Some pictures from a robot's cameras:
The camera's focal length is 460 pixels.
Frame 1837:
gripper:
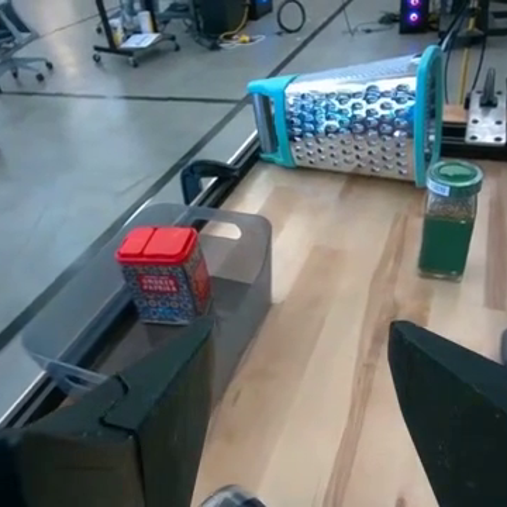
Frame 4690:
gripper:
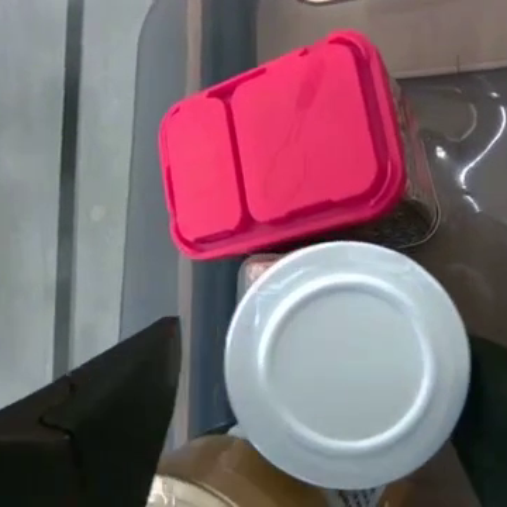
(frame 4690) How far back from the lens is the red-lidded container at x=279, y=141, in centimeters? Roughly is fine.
~11 cm
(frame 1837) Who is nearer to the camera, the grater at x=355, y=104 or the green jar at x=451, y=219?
the green jar
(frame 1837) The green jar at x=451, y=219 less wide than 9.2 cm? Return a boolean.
true
